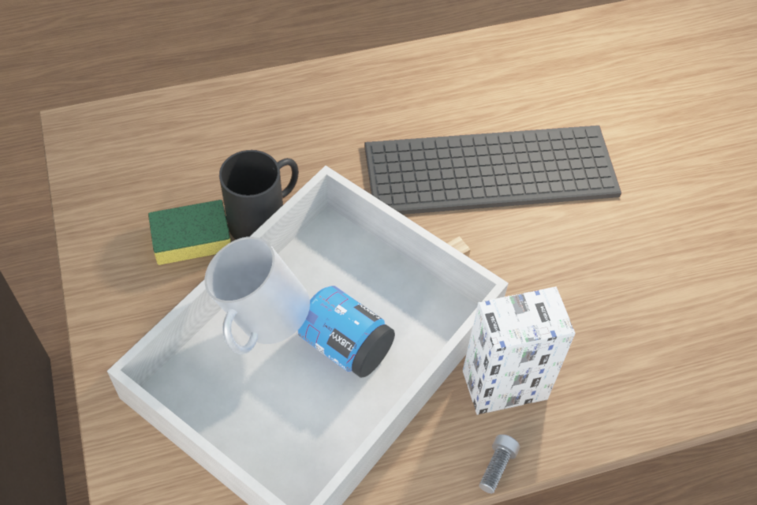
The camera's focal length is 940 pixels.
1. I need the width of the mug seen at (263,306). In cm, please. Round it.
About 10 centimetres across.
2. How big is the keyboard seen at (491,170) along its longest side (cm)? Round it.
I make the keyboard seen at (491,170) about 36 centimetres.
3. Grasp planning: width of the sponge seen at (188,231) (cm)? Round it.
I'd put it at 10 centimetres.
